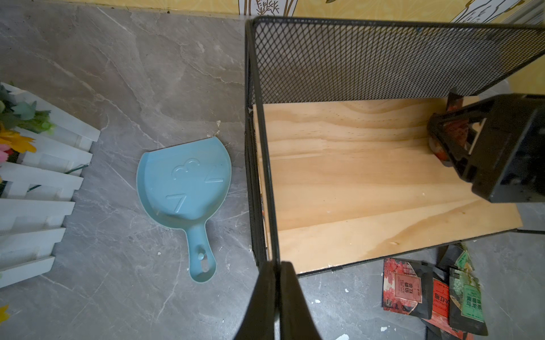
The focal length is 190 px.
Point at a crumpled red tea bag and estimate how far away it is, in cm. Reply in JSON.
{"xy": [457, 129], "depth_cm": 18.2}
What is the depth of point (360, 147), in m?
0.190
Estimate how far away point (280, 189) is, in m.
0.166
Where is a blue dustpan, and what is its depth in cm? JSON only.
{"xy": [182, 180], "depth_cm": 31.7}
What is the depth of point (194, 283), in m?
0.291
